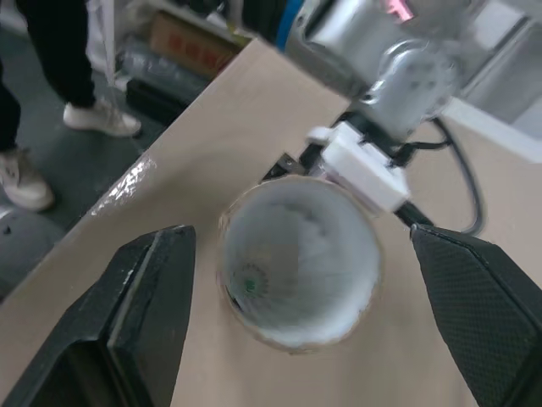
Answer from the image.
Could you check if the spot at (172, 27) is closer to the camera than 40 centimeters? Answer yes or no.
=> No.
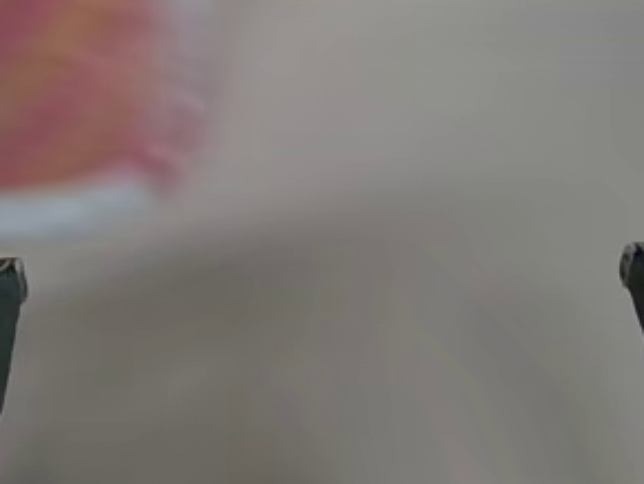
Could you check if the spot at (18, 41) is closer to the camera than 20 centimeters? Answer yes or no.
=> Yes.
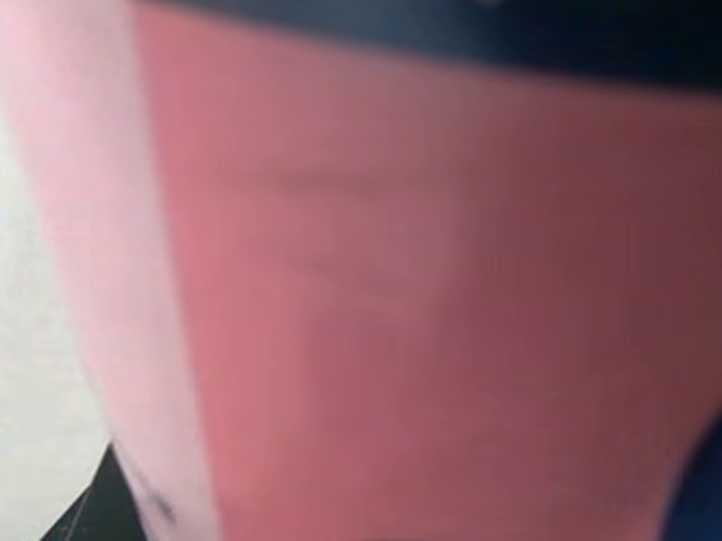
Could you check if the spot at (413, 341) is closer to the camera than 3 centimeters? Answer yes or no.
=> No.
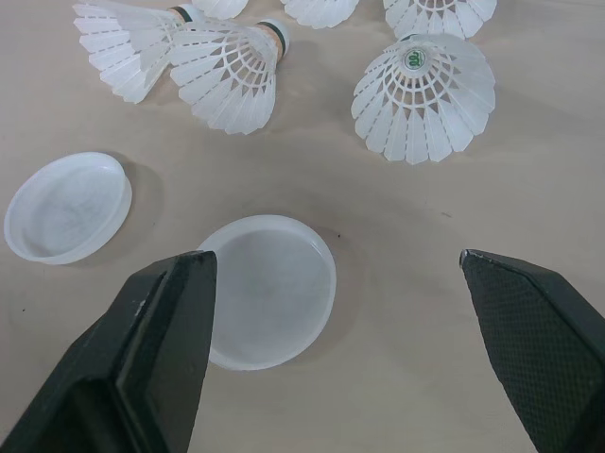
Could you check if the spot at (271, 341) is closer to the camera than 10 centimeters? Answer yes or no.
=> No.
